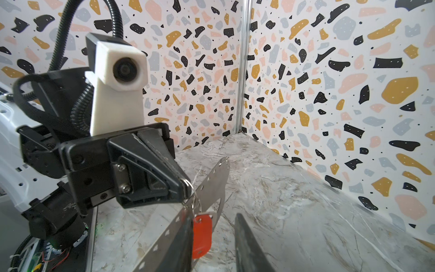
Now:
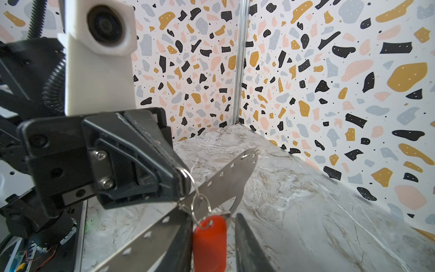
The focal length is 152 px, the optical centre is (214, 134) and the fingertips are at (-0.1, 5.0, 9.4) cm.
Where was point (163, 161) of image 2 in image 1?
[171, 174]
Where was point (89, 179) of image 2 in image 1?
[111, 185]
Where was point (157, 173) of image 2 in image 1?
[166, 182]
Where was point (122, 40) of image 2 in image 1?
[137, 79]
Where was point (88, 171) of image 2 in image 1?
[110, 179]
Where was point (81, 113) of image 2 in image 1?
[103, 133]
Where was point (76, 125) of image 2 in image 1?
[102, 146]
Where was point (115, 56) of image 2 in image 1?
[131, 91]
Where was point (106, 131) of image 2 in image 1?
[127, 150]
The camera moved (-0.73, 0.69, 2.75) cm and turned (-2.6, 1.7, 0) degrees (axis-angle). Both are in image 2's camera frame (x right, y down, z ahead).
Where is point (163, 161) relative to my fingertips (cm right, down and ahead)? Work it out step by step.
Same point in image 1: (171, 174)
Lens distortion: small
With the camera's turn undone = (171, 174) rotated by (2.6, -1.7, 0) degrees = (167, 167)
Shift in y = 167 - 161 = 6 px, too small to triangulate
Depth by eye ≈ 8.5 cm
Right of the camera = (x - centre x) · depth / focal length = (163 - 214) · 8.5 / 152 = -2.9 cm
Down from the camera = (y - centre y) · depth / focal length = (161 - 134) · 8.5 / 152 = 1.5 cm
Offset = (right, down, depth) - fingertips = (-2.9, 1.5, 8.5) - (-0.1, 5.0, 9.4) = (-2.8, -3.5, -0.9) cm
Is that point where the fingertips would close? no
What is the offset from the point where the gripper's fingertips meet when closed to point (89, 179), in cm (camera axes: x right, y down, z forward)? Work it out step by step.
Same point in image 1: (111, 185)
Lens distortion: small
With the camera's turn undone = (111, 185) rotated by (2.6, -1.7, 0) degrees = (106, 178)
Shift in x = 106 - 89 = 17 px
Pixels from centre = 106 - 214 = -108 px
Depth = (focal length · move right - pixels from centre · move ahead) / shift = (152 · (-0.73) - (-108) · 2.75) / 17 = (-110.96 - (-297)) / 17 = 186.04 / 17 = 10.9 cm
Right of the camera ≈ -8.9 cm
Down from the camera ≈ 3.0 cm
Offset = (right, down, depth) - fingertips = (-8.9, 3.0, 10.9) - (-0.1, 5.0, 9.4) = (-8.8, -2.0, 1.5) cm
Is that point where the fingertips would close? no
